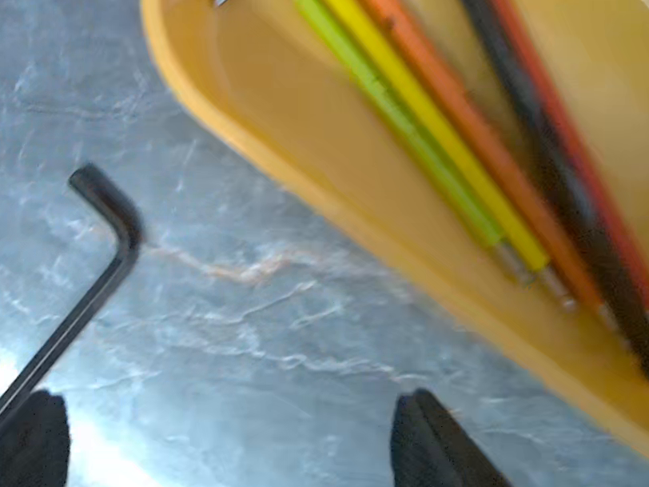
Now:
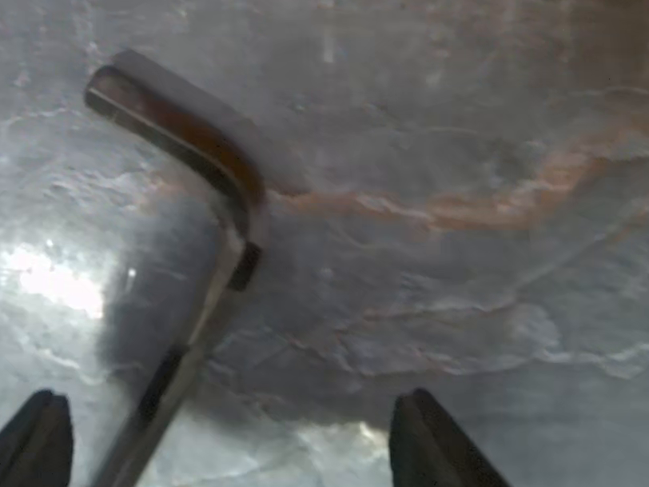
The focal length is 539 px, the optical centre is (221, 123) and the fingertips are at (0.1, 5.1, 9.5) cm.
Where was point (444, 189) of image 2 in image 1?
[219, 260]
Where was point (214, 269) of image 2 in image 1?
[107, 275]
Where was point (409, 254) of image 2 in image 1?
[199, 287]
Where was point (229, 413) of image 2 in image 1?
[98, 353]
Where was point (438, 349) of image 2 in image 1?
[203, 338]
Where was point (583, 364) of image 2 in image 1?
[268, 359]
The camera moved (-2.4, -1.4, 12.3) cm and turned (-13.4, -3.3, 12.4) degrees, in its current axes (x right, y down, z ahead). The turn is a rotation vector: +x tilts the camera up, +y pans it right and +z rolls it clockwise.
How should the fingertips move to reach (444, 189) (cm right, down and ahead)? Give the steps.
Match in image 1: (219, 260)
Lens distortion: small
Corrected for the turn = (219, 260) rotated by (13.4, 3.3, -12.4) degrees = (265, 126)
Parallax in x = 265 - 444 = -179 px
Pixels from centre = 265 - 221 = 44 px
Depth = (focal length × move right - pixels from centre × move ahead) / parallax = (539 × (-2.4) - 44 × 12.3) / (-179) = (-1293.6 - 541.2) / (-179) = -1834.8 / (-179) = 10.3 cm
Right of the camera = (x - centre x) × depth / focal length = (444 - 221) × 10.3 / 539 = 4.3 cm
Down from the camera = (y - centre y) × depth / focal length = (189 - 123) × 10.3 / 539 = 1.3 cm
Offset = (right, down, depth) - fingertips = (4.3, 1.3, 10.3) - (0.1, 5.1, 9.5) = (4.2, -3.8, 0.8) cm
Would closing now pinch that exact spot? no
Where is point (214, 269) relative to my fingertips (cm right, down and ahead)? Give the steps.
Match in image 1: (107, 275)
Lens distortion: small, but non-square pixels can throw off triangulation
Estimated depth ≈ 10.3 cm
Right of the camera ≈ -0.1 cm
Down from the camera ≈ 2.6 cm
Offset = (right, down, depth) - fingertips = (-0.1, 2.6, 10.3) - (0.1, 5.1, 9.5) = (-0.2, -2.5, 0.8) cm
Would closing now pinch that exact spot? no
